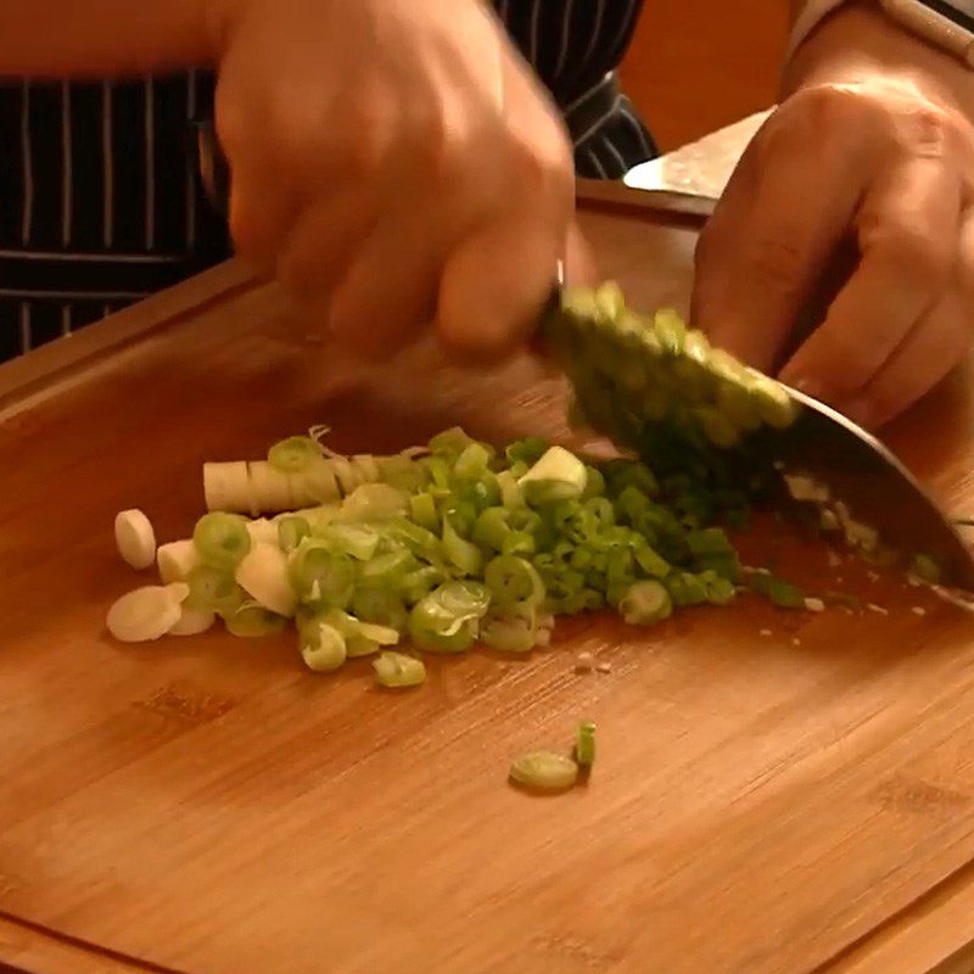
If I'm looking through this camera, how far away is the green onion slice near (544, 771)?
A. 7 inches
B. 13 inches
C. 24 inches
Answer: C. 24 inches
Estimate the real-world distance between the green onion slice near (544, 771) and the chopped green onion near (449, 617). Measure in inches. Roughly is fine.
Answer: 2 inches
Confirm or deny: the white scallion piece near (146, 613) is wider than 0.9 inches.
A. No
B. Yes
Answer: A. No
